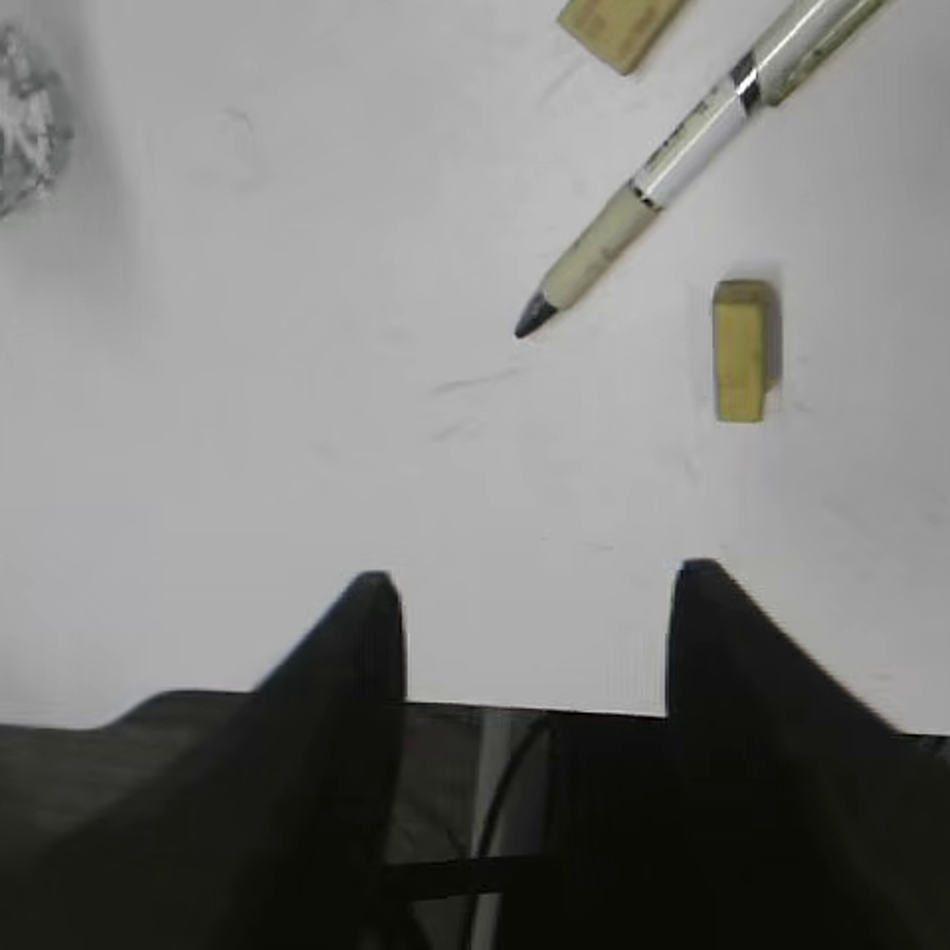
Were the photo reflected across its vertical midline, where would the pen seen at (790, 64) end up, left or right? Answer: left
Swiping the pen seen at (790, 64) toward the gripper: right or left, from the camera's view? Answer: left
